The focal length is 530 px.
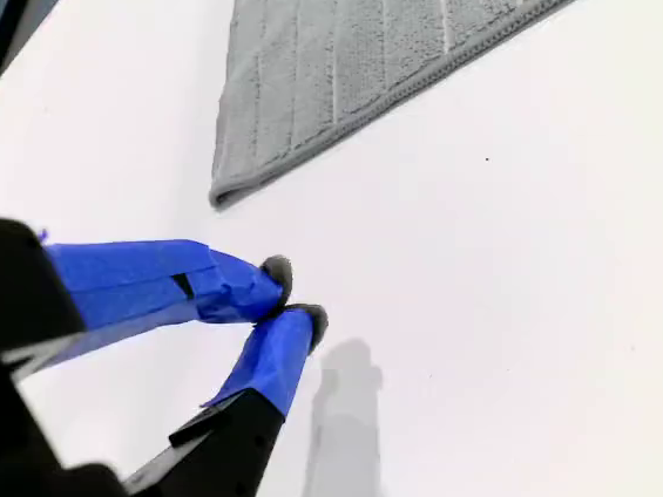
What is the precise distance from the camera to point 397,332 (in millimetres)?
151

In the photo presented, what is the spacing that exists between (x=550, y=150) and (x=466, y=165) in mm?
24

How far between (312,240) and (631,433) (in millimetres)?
112

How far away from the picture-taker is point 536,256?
13.1 cm

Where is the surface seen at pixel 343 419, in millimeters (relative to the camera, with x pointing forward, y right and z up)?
(153, 3, -49)

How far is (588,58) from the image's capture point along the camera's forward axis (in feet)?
0.455

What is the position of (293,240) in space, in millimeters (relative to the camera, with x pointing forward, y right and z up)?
(192, -14, 3)

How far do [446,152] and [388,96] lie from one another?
1.42 inches

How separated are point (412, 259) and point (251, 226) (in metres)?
0.080

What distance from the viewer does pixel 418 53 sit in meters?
0.181

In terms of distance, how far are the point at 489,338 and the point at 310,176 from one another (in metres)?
0.096

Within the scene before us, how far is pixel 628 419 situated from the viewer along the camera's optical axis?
10.7cm

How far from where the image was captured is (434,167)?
0.528ft

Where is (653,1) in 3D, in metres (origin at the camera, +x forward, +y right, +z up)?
(0.132, 0.081, 0.062)

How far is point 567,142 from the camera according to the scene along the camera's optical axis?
0.135m

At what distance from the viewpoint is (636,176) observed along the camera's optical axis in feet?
0.399

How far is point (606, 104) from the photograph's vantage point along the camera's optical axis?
13.2 centimetres

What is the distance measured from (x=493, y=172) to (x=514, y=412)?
0.210 ft
